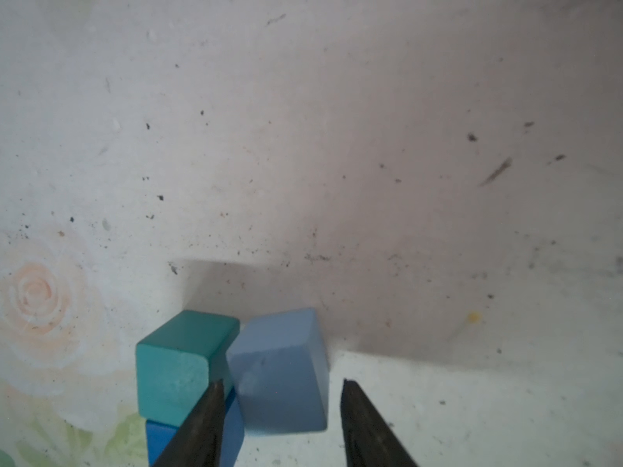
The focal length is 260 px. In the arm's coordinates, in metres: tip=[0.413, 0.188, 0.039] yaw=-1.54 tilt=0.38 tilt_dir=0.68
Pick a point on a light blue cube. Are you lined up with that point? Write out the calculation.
Light blue cube: at (280, 372)
Going straight down, the gripper lands at: (280, 395)
Error right in the picture ≈ 0.001 m
Error up in the picture ≈ 0.012 m
Picture right, in the arm's axes = (cos(yaw), sin(yaw)) = (cos(-1.54), sin(-1.54)) = (0.031, -1.000)
Picture up, in the arm's axes = (-sin(yaw), cos(yaw)) = (1.000, 0.031)
Move = error right × picture right + error up × picture up = 0.001 × (0.031, -1.000) + 0.012 × (1.000, 0.031) = (0.012, -0.001) m
Target = tip + move = (0.413, 0.188) + (0.012, -0.001) = (0.425, 0.187) m
Distance to move = √(0.012² + (-0.001)²) = 0.012 m
Lined up (within 0.02 m)? 0.012 < 0.02, so yes
